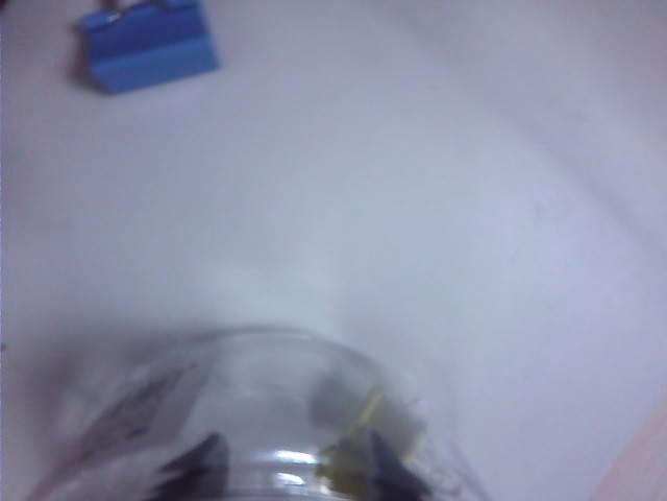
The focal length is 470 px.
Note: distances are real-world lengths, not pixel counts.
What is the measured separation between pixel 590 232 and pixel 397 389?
0.066 meters

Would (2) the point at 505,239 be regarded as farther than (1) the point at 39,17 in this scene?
Yes

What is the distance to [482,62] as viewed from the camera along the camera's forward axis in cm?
11.8

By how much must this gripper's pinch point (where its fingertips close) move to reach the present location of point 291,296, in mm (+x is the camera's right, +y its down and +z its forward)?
(-3, -27, 21)

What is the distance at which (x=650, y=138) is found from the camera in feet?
0.418

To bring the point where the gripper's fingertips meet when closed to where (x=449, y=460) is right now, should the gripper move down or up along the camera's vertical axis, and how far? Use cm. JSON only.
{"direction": "down", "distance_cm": 1.9}

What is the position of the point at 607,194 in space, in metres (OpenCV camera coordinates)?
(0.071, -0.015, 0.127)

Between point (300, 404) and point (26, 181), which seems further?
point (300, 404)

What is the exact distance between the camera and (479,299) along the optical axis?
0.124m

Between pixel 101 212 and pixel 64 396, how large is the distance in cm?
4.3

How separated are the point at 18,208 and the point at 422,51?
0.099m

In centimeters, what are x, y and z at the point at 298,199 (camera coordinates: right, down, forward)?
(-1.1, -1.3, 11.4)

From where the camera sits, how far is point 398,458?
0.128m

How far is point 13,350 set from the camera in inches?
4.19

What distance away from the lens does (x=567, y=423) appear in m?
0.132

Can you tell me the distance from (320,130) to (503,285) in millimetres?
62

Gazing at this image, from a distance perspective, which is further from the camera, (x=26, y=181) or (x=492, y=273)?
(x=492, y=273)

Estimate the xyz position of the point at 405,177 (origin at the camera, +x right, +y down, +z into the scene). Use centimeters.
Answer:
(1.6, -1.8, 11.8)

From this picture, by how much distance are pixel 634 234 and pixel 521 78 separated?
0.053m

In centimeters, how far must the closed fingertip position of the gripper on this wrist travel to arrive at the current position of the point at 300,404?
3.2

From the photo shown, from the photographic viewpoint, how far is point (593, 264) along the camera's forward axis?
0.422ft

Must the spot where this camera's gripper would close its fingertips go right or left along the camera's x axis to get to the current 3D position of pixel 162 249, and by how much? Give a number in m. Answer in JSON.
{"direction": "left", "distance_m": 0.032}

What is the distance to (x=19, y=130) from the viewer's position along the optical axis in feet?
0.336

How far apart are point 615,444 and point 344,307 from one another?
3.52 inches

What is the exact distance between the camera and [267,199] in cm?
11.3
